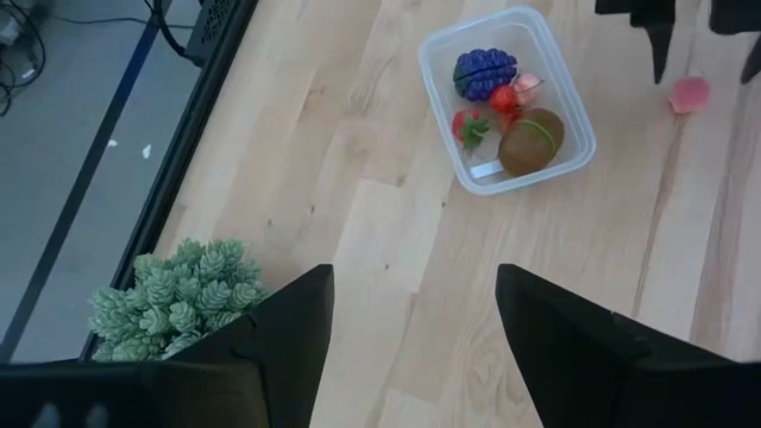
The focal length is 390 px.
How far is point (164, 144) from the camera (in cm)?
148.8
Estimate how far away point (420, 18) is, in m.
0.441
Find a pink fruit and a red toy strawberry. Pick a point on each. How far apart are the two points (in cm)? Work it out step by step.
Pink fruit: at (691, 93), depth ~ 35.2 cm
Red toy strawberry: at (469, 124), depth ~ 36.9 cm
Gap across the image ~ 20.4 cm
Depth gap = 36.9 - 35.2 = 1.7 cm
Total distance = sqrt(gap across the image**2 + depth gap**2) = sqrt(20.4**2 + 1.7**2) = 20.5 cm
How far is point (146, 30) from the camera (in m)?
1.621
